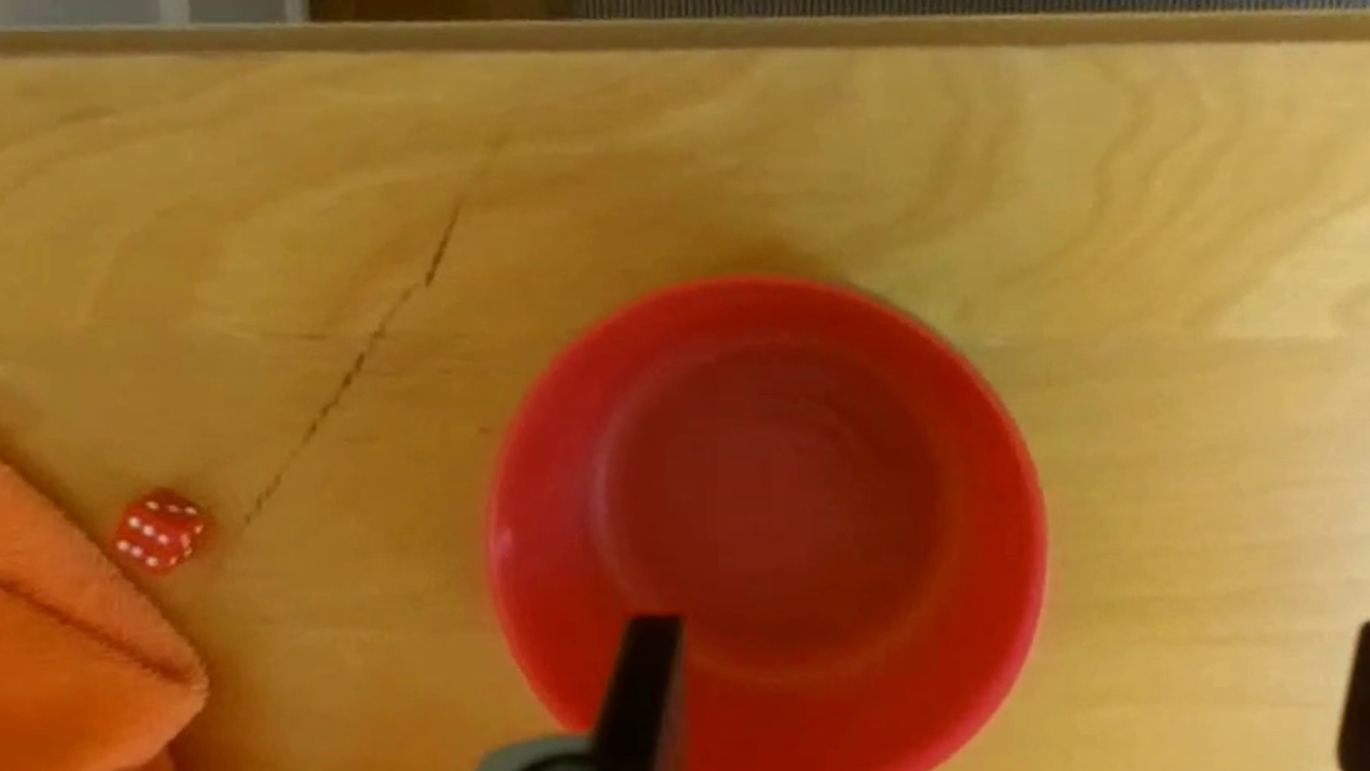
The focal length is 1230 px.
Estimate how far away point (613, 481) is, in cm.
30.4
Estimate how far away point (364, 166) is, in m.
0.296
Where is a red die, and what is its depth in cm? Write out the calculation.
Position in the image: (161, 530)
Edges: (132, 571), (183, 494)
Apparent size = √((183 - 132)² + (571 - 494)²) = 92 px
Actual size ≈ 2.3 cm
Distance = focal length × actual size / apparent size = 1230 × 2.3 / 92 = 30.8 cm
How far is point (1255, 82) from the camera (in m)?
0.274
